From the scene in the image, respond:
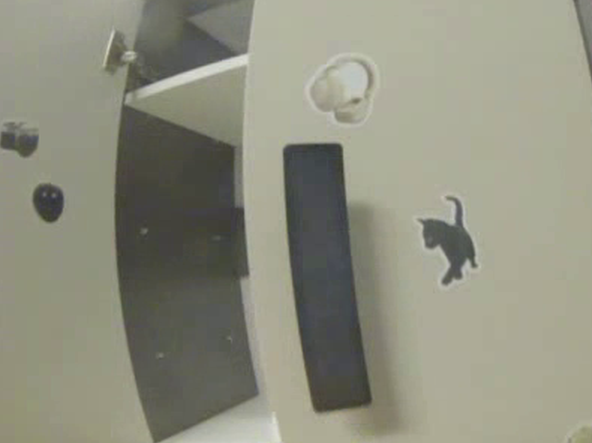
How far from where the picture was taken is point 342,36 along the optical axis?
0.296m

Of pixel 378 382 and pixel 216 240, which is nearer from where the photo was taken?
pixel 378 382

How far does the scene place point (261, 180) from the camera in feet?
0.906

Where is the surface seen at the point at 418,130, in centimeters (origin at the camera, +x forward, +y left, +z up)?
(29.0, -7.4, 6.5)

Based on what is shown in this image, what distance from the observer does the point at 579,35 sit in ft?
1.014

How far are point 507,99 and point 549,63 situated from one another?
0.056 metres

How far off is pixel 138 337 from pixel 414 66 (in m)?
0.426

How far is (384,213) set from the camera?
282 mm

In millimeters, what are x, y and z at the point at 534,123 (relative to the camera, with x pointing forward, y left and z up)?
(297, -159, 81)

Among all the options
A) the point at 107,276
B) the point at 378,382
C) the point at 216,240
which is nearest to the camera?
the point at 378,382

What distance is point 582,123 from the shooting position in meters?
0.299

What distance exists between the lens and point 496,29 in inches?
12.07

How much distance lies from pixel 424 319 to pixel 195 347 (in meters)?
0.423

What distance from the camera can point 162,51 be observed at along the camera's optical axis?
59.0 cm

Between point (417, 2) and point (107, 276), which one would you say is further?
point (107, 276)

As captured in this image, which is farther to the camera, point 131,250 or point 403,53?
point 131,250

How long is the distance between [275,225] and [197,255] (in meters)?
0.412

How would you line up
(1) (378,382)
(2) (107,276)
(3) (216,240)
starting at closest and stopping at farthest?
(1) (378,382)
(2) (107,276)
(3) (216,240)

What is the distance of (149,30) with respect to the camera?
1.834 ft

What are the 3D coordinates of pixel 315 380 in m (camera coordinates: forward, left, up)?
(0.242, -0.006, -0.093)

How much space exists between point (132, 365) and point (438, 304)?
0.370m

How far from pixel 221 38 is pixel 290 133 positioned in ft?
1.634

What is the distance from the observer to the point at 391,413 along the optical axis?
10.37 inches
